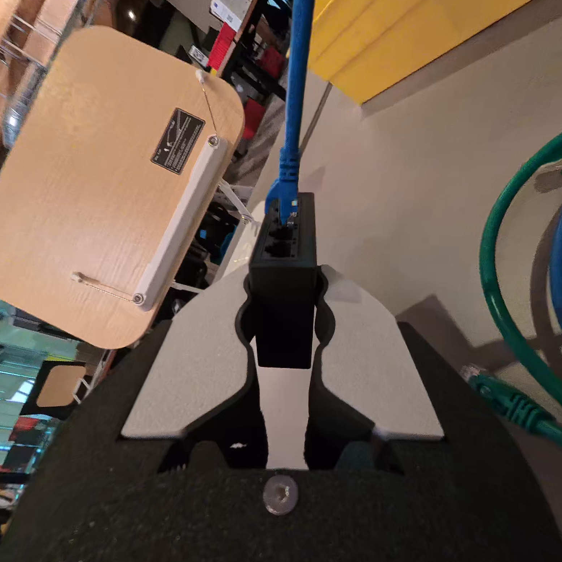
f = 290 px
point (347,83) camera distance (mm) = 335
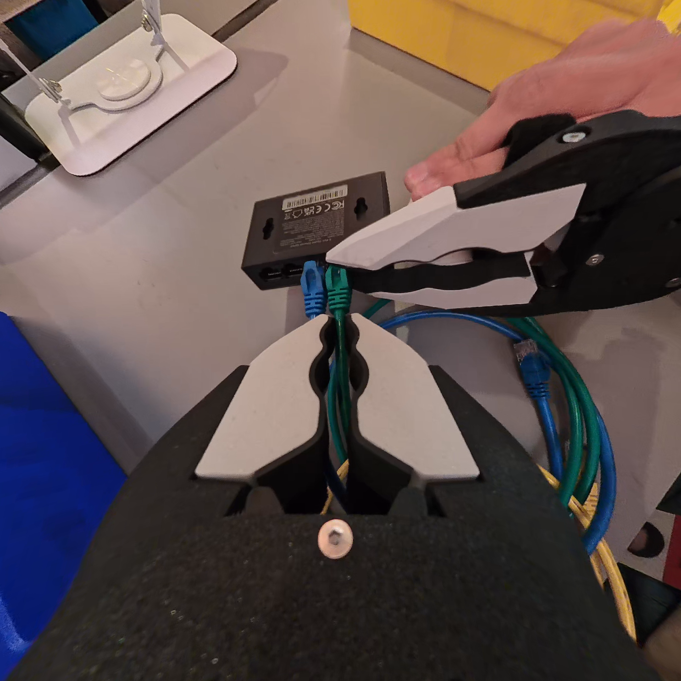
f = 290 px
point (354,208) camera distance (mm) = 158
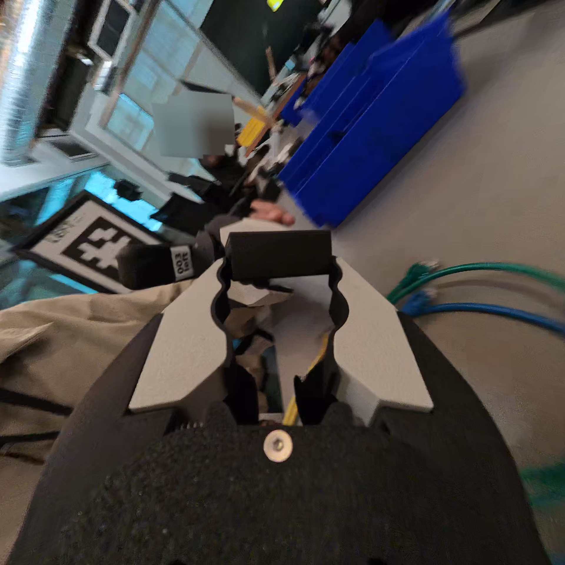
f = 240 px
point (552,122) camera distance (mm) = 229
